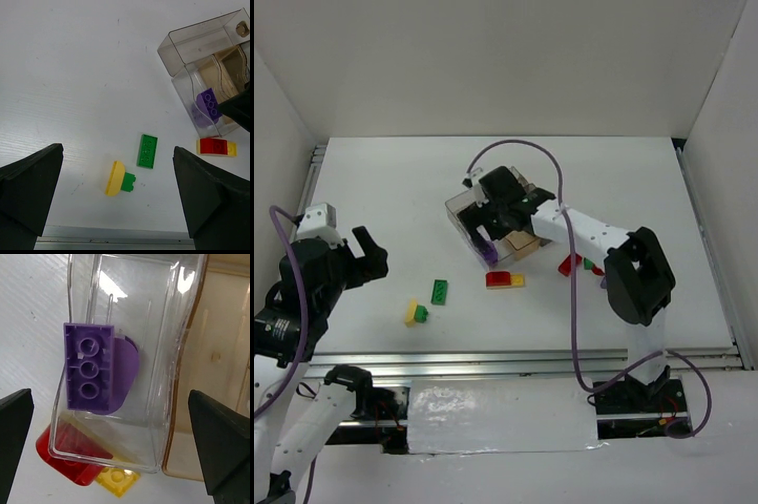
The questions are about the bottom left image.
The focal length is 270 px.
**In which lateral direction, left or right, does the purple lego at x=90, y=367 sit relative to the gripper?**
left

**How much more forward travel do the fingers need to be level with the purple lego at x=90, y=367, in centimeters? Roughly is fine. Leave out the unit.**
4

